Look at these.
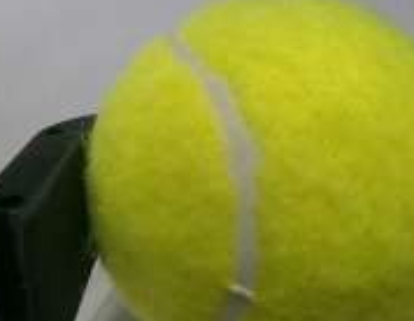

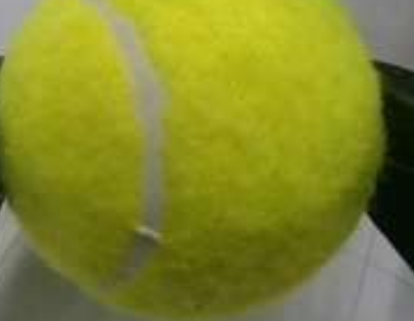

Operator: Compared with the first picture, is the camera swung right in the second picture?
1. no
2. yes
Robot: 2
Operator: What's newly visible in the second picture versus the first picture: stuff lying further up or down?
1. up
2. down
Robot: 2
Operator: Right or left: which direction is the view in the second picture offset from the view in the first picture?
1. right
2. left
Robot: 1
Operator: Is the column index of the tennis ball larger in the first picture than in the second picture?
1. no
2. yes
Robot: 2
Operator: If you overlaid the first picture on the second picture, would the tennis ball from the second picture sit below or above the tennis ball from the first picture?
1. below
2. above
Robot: 2
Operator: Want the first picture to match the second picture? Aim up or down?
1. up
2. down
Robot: 2
